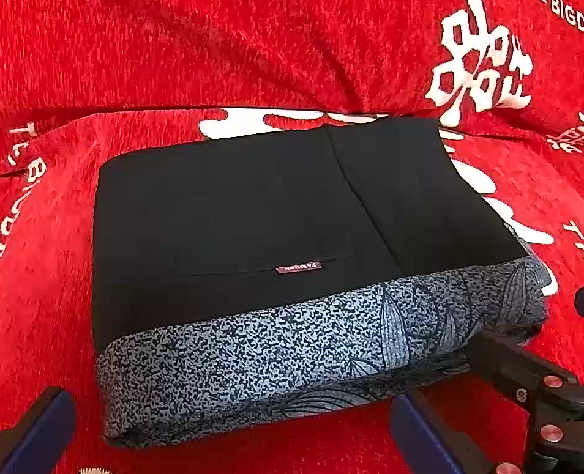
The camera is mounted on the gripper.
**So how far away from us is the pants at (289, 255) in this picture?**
Approx. 192 millimeters.

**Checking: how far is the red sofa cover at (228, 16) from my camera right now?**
Approx. 313 millimeters.

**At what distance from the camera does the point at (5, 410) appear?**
Approx. 167 millimeters.

